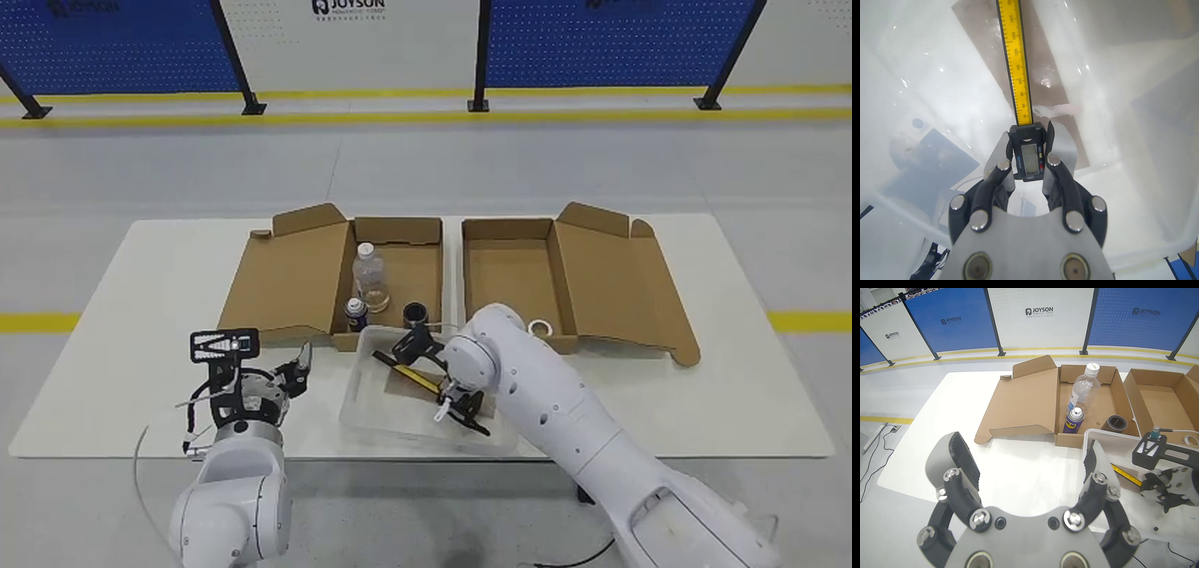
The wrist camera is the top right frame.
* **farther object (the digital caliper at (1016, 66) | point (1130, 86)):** Point (1130, 86).
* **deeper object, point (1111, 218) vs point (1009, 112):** Point (1111, 218).
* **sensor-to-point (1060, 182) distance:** 7.3 cm.
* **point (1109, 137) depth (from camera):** 14.7 cm.
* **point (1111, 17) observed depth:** 9.0 cm.
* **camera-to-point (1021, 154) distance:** 12.1 cm.
